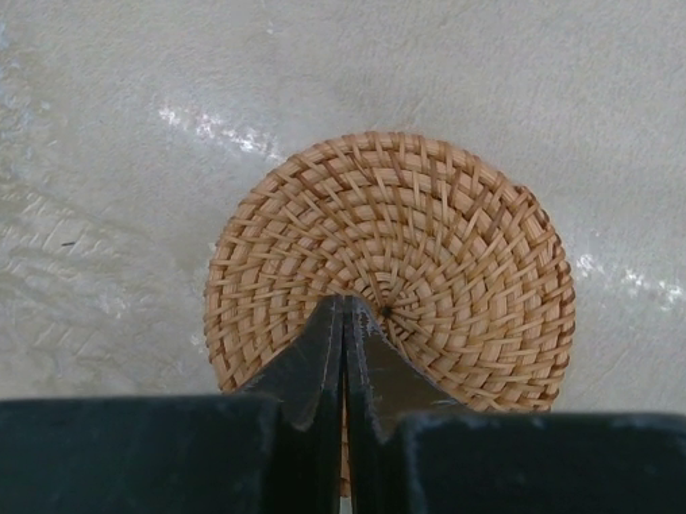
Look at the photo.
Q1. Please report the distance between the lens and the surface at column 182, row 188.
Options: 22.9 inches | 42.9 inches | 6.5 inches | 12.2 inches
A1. 6.5 inches

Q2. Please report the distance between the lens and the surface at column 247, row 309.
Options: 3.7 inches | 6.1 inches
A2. 6.1 inches

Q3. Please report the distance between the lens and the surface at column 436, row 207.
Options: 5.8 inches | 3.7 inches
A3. 5.8 inches

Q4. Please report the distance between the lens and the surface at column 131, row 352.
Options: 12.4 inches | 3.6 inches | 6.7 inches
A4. 6.7 inches

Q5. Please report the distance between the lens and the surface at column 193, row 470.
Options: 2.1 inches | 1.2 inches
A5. 1.2 inches

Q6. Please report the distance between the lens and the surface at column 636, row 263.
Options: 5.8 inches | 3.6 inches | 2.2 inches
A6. 5.8 inches

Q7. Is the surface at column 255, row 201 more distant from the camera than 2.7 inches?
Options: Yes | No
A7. Yes

